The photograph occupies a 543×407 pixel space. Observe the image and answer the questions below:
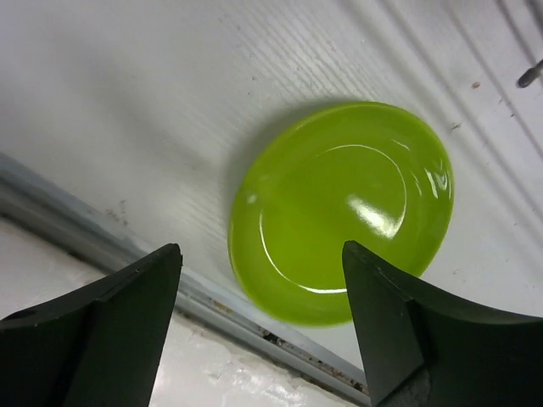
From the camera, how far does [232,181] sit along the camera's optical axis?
0.198m

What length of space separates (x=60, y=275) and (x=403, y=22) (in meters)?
0.243

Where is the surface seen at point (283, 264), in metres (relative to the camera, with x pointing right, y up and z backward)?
(0.007, -0.037, -0.216)

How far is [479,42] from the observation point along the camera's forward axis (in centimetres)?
19.8

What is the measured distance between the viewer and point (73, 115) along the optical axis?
0.167m

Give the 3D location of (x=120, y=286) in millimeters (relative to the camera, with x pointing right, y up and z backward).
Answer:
(-43, -23, -95)

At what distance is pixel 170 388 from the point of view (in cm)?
24.5

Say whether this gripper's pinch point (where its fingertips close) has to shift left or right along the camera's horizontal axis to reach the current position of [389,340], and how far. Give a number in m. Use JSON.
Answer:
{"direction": "right", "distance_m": 0.037}

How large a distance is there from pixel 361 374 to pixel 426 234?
146 mm

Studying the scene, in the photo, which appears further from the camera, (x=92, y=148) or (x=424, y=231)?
(x=424, y=231)

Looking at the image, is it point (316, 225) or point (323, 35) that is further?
point (316, 225)

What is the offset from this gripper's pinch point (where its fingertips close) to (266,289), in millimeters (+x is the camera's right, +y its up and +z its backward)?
(1, -34, -66)

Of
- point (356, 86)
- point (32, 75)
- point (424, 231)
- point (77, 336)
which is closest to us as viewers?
point (77, 336)

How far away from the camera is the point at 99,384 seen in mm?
80

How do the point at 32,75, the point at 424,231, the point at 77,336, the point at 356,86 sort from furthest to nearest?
the point at 424,231 > the point at 356,86 > the point at 32,75 > the point at 77,336

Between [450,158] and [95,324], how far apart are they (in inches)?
8.88

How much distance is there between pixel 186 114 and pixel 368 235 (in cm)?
13.6

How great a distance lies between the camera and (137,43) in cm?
16.1

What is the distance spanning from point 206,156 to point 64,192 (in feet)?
0.258

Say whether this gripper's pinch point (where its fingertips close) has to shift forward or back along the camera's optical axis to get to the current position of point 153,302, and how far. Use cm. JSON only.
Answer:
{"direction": "back", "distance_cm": 3.4}

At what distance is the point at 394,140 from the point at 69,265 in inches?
8.02

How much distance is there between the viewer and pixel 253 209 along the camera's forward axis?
195 millimetres

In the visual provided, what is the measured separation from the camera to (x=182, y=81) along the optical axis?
17.2 centimetres

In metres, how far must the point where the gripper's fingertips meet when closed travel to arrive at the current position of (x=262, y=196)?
0.051

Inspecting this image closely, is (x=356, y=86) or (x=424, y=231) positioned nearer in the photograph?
(x=356, y=86)

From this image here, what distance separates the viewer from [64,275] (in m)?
0.195

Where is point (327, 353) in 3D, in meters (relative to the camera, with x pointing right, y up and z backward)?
(0.044, -0.120, -0.271)
